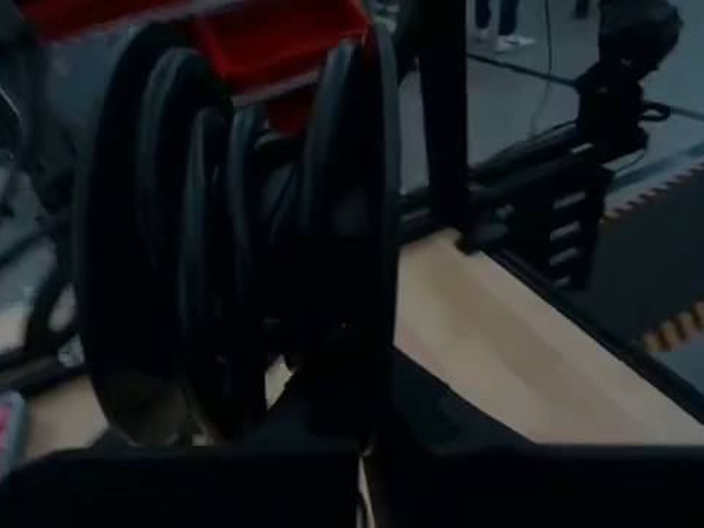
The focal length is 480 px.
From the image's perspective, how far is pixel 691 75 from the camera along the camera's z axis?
7.865ft

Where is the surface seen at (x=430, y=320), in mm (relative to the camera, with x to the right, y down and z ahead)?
(71, 52, 439)

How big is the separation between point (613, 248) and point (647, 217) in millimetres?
206

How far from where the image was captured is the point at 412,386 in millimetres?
76

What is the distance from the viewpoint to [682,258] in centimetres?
145.0

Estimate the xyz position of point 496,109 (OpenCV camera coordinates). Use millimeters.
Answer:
(739, -797, 2504)

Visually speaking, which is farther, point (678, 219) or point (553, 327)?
point (678, 219)

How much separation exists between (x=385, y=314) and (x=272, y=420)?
1.11 inches

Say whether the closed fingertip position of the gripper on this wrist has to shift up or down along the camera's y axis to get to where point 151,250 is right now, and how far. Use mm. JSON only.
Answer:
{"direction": "up", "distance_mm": 23}

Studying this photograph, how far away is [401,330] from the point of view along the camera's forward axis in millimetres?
435

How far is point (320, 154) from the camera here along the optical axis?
0.289 ft

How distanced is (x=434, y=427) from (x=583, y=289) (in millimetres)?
688

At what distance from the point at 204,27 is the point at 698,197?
170.6 centimetres

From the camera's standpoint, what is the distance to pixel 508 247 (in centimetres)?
50.8

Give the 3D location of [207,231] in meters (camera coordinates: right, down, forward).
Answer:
(-0.028, -0.006, 0.091)

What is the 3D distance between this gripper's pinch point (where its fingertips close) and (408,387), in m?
0.04

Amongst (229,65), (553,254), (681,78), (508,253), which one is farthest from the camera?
(681,78)

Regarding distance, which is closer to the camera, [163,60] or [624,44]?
[163,60]

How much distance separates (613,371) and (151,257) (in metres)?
0.37

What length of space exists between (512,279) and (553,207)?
6.61 inches

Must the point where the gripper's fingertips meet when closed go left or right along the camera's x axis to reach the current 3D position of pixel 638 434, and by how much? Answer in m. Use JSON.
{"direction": "right", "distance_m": 0.188}

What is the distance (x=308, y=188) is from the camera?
88mm

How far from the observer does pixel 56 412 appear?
0.42 metres

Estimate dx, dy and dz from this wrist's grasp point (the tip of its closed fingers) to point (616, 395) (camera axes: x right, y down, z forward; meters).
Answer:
(0.187, 0.074, 0.242)

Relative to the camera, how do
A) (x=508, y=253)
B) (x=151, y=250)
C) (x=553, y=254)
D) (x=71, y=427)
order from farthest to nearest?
1. (x=553, y=254)
2. (x=508, y=253)
3. (x=71, y=427)
4. (x=151, y=250)

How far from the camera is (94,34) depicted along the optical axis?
1.31 m
